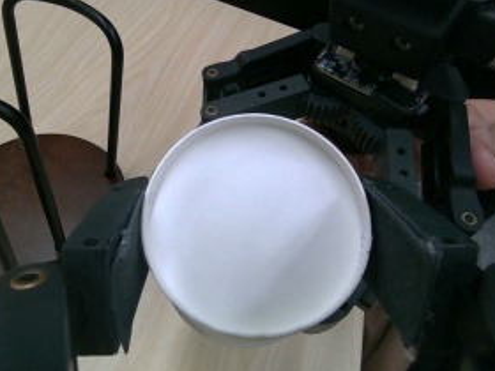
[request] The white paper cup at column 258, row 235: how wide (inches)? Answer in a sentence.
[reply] Side to side, the width of the white paper cup at column 258, row 235 is about 2.0 inches.
